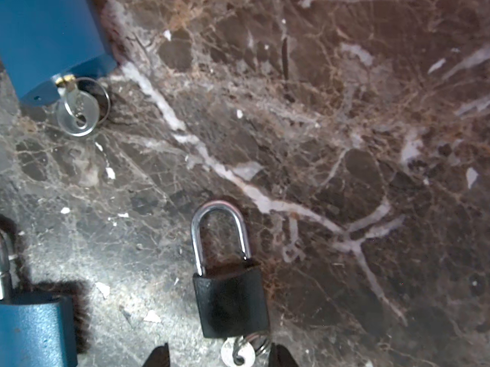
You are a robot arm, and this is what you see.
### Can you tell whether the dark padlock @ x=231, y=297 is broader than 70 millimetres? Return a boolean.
False

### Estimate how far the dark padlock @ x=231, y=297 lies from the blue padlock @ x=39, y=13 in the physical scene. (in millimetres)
135 millimetres.

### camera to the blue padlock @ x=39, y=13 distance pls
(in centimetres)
10.2 centimetres.

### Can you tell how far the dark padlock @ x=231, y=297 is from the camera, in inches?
4.6 inches.

